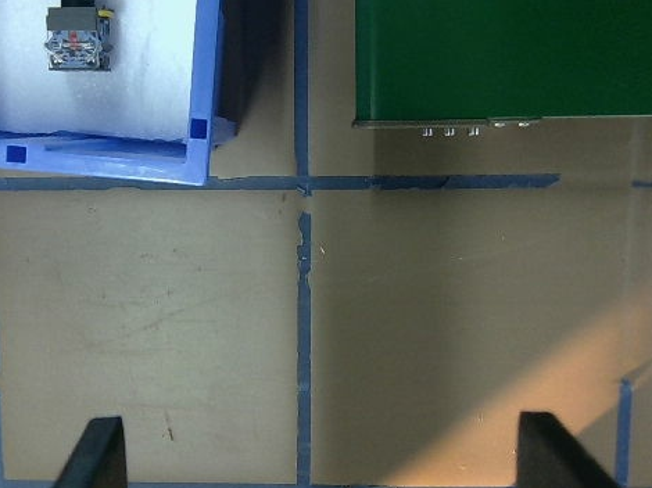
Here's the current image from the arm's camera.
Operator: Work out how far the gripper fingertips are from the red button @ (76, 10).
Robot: 0.333 metres
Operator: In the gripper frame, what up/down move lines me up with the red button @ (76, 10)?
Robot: up by 0.148 metres
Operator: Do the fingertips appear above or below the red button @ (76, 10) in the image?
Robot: below
